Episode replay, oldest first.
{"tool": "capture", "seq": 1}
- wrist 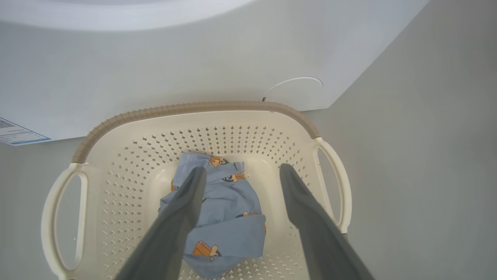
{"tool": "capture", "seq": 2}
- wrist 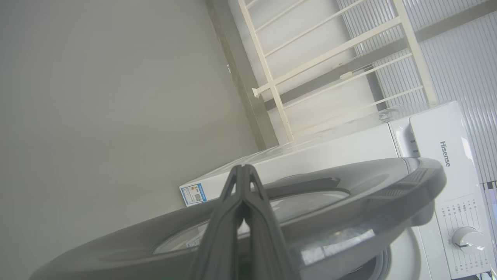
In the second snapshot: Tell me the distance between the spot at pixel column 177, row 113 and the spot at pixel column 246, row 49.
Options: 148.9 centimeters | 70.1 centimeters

70.1 centimeters

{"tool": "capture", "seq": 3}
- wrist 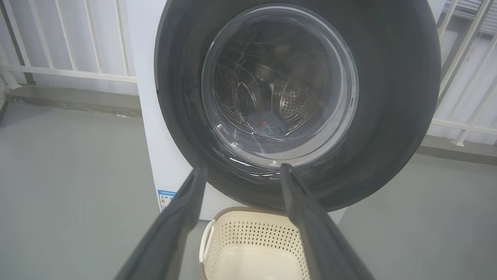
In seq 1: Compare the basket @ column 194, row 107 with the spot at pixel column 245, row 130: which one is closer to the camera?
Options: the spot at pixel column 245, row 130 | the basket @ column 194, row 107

the basket @ column 194, row 107

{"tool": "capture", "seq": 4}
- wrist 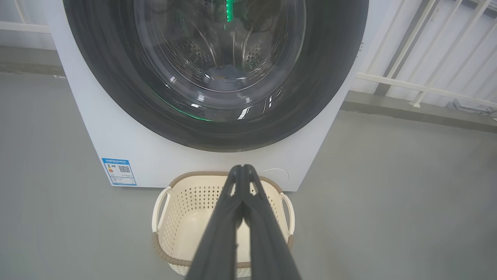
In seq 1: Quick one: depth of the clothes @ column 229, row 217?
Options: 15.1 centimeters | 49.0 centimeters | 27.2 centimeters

27.2 centimeters

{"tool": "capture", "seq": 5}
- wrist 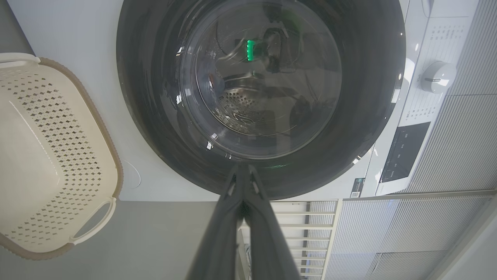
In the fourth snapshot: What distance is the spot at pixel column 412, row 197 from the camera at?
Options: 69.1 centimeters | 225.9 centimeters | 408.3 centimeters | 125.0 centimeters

69.1 centimeters

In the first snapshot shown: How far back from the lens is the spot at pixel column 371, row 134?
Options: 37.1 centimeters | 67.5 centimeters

37.1 centimeters

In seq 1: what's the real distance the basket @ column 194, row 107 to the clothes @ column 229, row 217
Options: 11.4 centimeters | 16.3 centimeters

16.3 centimeters

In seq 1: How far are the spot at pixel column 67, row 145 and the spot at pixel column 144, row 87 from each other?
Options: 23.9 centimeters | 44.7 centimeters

23.9 centimeters

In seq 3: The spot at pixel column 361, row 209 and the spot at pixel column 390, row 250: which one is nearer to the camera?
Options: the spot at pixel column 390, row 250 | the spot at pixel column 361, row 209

the spot at pixel column 390, row 250

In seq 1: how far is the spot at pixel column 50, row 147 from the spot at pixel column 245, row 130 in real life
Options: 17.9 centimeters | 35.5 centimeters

35.5 centimeters

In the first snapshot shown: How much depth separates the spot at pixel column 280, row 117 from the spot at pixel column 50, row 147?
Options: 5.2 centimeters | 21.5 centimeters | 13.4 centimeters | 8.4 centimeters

8.4 centimeters

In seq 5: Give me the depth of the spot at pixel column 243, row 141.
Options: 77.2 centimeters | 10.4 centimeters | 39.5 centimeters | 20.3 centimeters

39.5 centimeters

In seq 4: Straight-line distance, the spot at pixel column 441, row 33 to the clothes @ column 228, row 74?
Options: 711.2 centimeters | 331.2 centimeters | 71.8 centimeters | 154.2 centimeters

154.2 centimeters

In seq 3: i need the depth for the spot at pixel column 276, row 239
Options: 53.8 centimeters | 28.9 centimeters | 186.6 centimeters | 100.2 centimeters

53.8 centimeters

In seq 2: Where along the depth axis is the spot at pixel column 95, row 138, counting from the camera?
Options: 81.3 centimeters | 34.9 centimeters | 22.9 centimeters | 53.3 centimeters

53.3 centimeters

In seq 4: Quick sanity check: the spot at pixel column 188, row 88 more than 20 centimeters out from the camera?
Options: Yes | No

Yes

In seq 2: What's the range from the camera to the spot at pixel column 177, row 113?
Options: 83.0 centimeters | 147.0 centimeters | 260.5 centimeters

83.0 centimeters

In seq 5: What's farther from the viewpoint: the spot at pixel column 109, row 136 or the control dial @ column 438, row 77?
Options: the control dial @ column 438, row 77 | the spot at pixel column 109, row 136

the spot at pixel column 109, row 136

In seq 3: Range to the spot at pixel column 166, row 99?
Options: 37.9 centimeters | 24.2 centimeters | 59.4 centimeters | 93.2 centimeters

37.9 centimeters

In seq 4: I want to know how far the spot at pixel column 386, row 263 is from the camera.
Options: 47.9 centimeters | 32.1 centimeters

47.9 centimeters

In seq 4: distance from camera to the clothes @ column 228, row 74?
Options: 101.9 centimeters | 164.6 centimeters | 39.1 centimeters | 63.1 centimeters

39.1 centimeters

